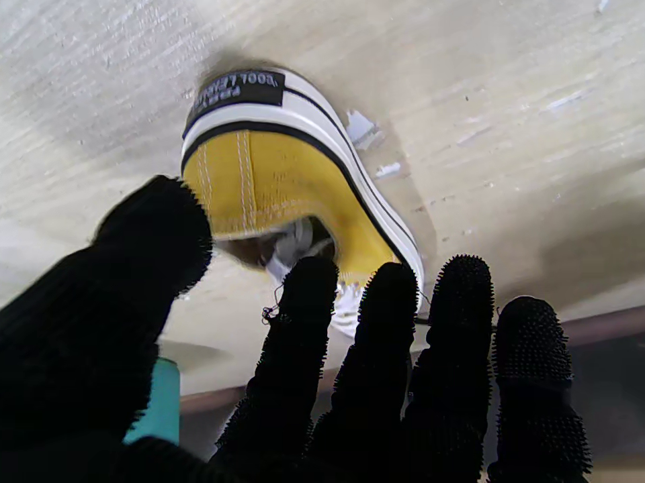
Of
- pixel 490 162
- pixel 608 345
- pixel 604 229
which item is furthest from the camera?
pixel 608 345

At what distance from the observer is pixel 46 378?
2.18 inches

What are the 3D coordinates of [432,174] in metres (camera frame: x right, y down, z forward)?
(0.059, -0.036, 0.195)

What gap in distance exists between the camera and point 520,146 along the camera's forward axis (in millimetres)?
179

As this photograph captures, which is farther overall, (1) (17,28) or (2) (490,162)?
(2) (490,162)

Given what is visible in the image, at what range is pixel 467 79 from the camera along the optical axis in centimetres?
14.7

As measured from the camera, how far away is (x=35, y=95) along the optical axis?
147mm

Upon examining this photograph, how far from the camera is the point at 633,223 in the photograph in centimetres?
24.4

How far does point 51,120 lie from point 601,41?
218 millimetres

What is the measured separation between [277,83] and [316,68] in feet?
0.059

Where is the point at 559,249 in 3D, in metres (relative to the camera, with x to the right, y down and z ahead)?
(0.180, 0.007, 0.272)

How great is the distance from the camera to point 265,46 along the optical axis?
132 millimetres

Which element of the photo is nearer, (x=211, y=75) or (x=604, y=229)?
(x=211, y=75)

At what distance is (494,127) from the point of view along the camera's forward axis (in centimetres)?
16.9

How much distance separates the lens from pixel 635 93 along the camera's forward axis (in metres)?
0.153

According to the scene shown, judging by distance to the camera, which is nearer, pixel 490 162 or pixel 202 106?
pixel 202 106

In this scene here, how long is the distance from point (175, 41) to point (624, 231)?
0.981 feet

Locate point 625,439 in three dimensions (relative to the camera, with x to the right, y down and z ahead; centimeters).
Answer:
(31.8, 20.8, 36.0)

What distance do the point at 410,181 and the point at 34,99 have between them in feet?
0.559

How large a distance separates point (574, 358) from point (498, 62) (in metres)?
0.418

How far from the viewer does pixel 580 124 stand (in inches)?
6.59

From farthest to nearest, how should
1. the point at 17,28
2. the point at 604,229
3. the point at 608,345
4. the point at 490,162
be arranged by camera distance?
the point at 608,345, the point at 604,229, the point at 490,162, the point at 17,28
